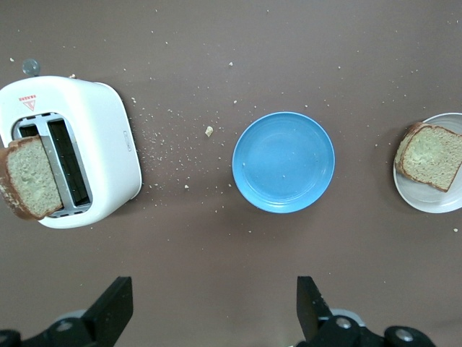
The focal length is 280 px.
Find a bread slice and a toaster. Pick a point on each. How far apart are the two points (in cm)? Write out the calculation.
Bread slice: pixel (27, 184), depth: about 36.0 cm
Toaster: pixel (77, 116), depth: about 38.8 cm
Offset across the image: about 10.7 cm
Depth offset = 38.8 - 36.0 = 2.8 cm
Straight-line distance = sqrt(offset across the image^2 + depth offset^2) = sqrt(10.7^2 + 2.8^2) = 11.1 cm
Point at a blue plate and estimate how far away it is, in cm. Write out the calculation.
Location: (283, 157)
Edge pixels: (232, 162), (334, 162)
Span in the image = 334 - 232 = 102 px
True span: about 19.6 cm
Depth = focal length * true span / span in the image = 280 * 19.6 / 102 = 53.8 cm
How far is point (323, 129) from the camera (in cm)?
52.2
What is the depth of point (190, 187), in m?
0.575
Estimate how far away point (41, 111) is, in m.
0.384
